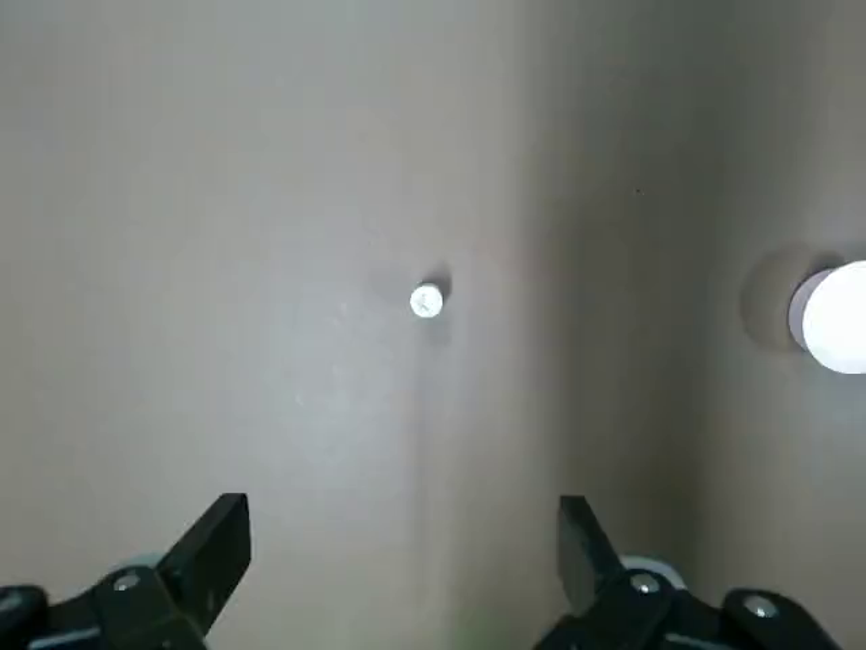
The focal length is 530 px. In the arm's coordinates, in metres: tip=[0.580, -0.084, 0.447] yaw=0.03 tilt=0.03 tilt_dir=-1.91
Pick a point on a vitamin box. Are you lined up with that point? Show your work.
Vitamin box: pixel (426, 299)
Spot straight below the gripper: (439, 315)
Offset right in the image ≈ -0.011 m
Offset up in the image ≈ 0.022 m
Image right, in the arm's axes = (cos(yaw), sin(yaw)) = (cos(0.03), sin(0.03)) = (1.000, 0.030)
Image up, in the arm's axes = (-sin(yaw), cos(yaw)) = (-0.030, 1.000)
Move = offset right × image right + offset up × image up = -0.011 × (1.000, 0.030) + 0.022 × (-0.030, 1.000) = (-0.012, 0.022) m
Goal = tip + move = (0.580, -0.084) + (-0.012, 0.022) = (0.568, -0.062) m
Length of the move = √((-0.012)² + 0.022²) = 0.025 m
Lined up (within 0.02 m)? 0.025 ≥ 0.02, so no
